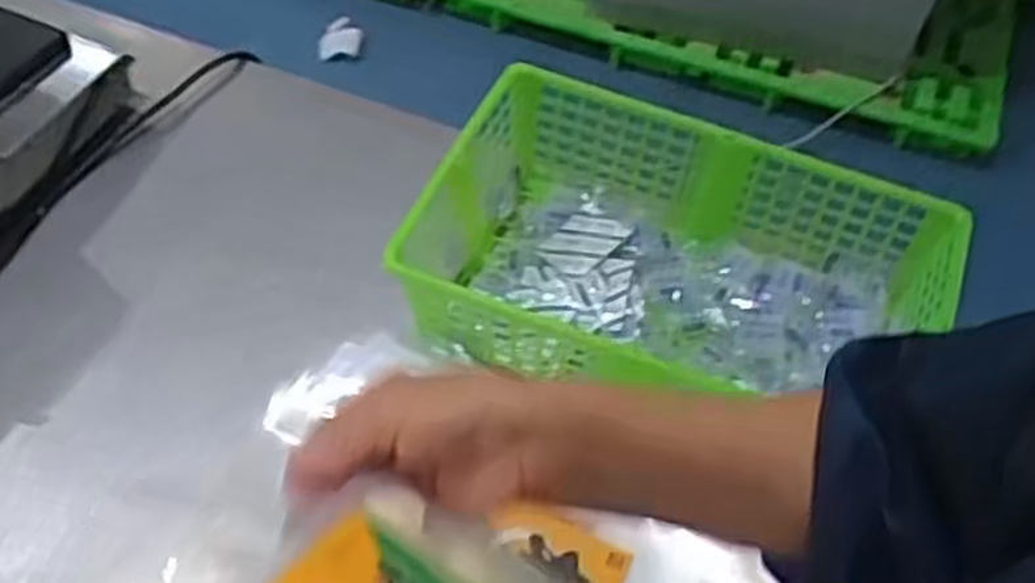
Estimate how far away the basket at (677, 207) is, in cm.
71.9
